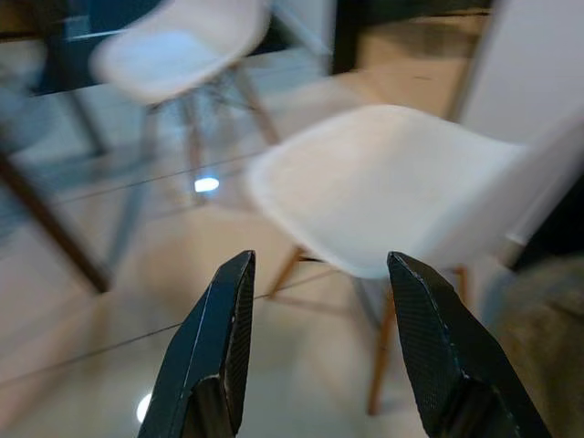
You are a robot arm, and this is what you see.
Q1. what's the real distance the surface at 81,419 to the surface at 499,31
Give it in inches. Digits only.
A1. 49.4

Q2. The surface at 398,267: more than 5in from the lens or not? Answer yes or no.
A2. No

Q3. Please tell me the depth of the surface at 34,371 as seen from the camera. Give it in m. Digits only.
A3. 0.818

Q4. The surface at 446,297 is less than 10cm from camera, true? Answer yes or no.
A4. Yes

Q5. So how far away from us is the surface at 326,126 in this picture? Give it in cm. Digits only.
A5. 74.0

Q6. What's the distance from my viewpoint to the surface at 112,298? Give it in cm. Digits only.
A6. 92.6

